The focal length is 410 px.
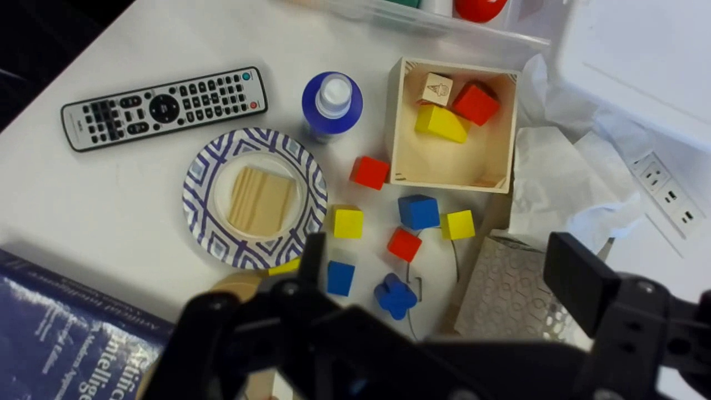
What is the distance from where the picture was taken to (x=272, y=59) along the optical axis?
0.45 m

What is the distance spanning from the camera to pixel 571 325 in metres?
0.33

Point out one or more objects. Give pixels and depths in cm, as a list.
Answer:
- blue block (420, 213): 44.1 cm
- patterned plate (310, 185): 45.0 cm

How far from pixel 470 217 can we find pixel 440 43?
0.681 feet

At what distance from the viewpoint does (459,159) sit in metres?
0.50

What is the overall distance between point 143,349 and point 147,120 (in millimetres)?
235

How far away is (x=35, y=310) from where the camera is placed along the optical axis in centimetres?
39.5

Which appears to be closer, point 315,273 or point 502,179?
point 315,273

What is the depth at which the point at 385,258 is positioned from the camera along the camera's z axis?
1.622ft

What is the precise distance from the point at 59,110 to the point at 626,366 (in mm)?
522

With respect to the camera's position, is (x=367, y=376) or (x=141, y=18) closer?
(x=367, y=376)

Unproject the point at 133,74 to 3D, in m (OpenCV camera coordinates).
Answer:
(-0.241, -0.135, 0.435)

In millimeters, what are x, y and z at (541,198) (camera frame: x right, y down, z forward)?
(190, -3, 426)

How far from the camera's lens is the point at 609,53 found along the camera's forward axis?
1.347ft

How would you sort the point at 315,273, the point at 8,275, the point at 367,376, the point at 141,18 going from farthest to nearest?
the point at 141,18 > the point at 8,275 > the point at 315,273 > the point at 367,376

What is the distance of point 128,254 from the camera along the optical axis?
17.72 inches

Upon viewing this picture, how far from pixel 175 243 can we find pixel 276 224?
11.4 centimetres

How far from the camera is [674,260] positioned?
21.59 inches
